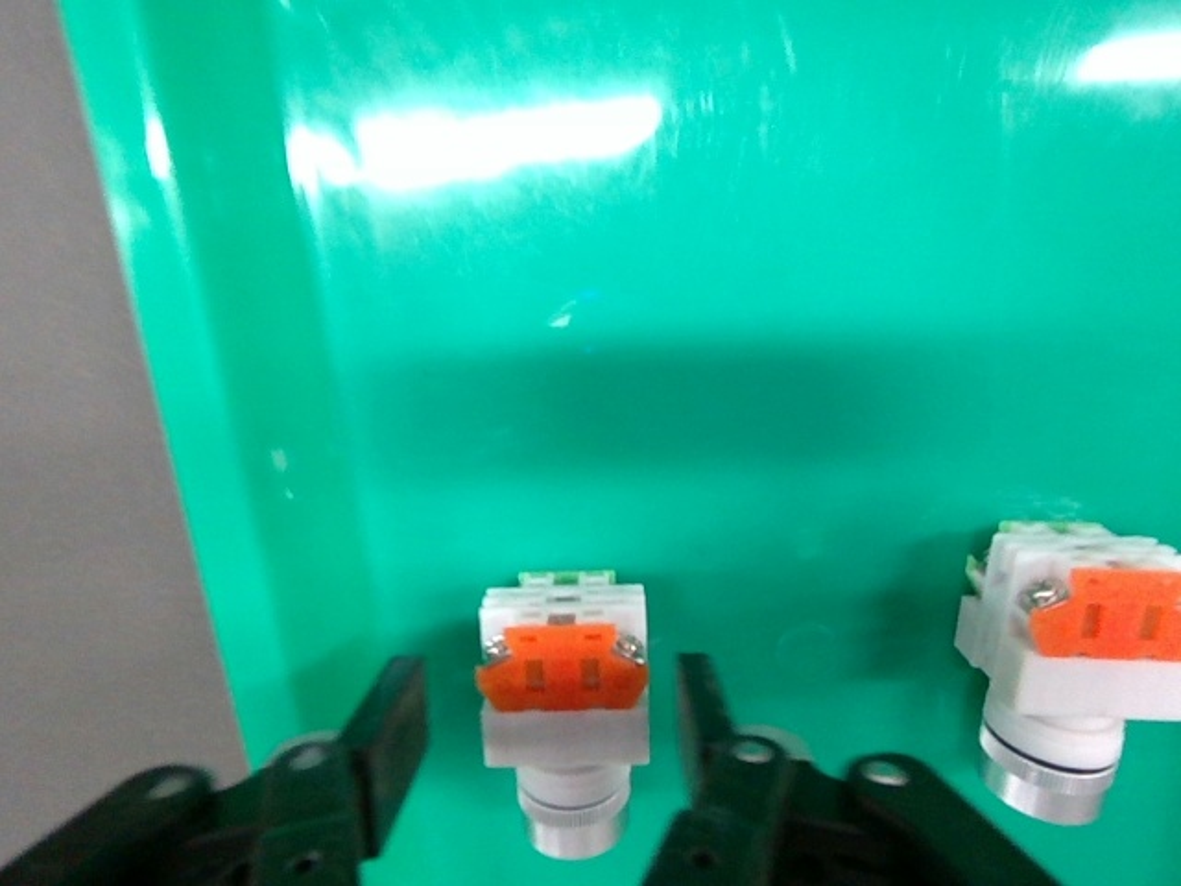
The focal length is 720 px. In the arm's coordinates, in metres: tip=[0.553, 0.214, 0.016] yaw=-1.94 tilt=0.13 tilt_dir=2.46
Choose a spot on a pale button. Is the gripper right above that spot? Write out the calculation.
Pale button: at (560, 711)
Spot straight below the gripper: (551, 721)
Offset right in the picture ≈ 0.004 m
Offset up in the picture ≈ 0.009 m
Picture right, in the arm's axes = (cos(yaw), sin(yaw)) = (cos(-1.94), sin(-1.94)) = (-0.361, -0.933)
Picture up, in the arm's axes = (-sin(yaw), cos(yaw)) = (0.933, -0.361)
Move = offset right × picture right + offset up × picture up = 0.004 × (-0.361, -0.933) + 0.009 × (0.933, -0.361) = (0.007, -0.007) m
Goal = tip + move = (0.553, 0.214) + (0.007, -0.007) = (0.560, 0.207) m
Length of the move = √(0.007² + (-0.007)²) = 0.010 m
Lined up (within 0.02 m)? 0.010 < 0.02, so yes
